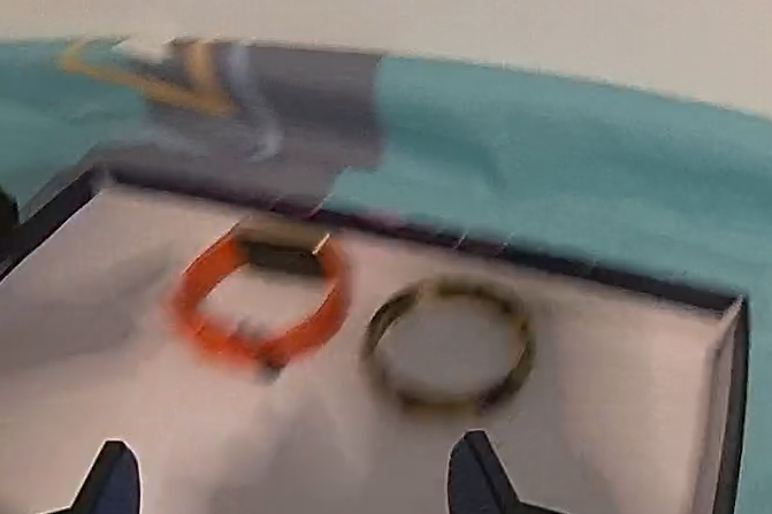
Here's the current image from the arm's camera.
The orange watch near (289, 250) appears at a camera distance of 0.283 meters.
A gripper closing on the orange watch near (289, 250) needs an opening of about 0.067 meters.
